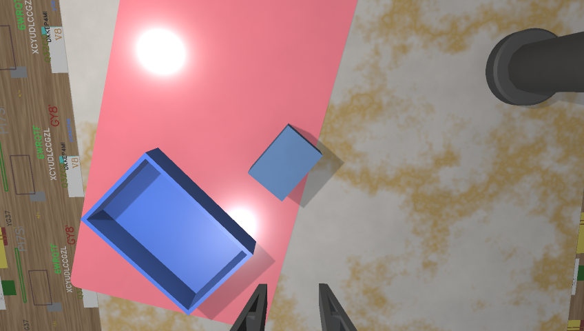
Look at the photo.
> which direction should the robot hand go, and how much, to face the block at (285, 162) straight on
Correction is 0.8cm to the left and 1.3cm up.
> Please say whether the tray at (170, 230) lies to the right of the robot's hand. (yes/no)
no
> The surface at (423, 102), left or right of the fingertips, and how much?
Approximately 16.6cm to the right.
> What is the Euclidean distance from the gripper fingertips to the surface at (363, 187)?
That's about 34.7cm.
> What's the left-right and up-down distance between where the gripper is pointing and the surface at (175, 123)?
The move is 14.7cm to the left and 5.8cm up.
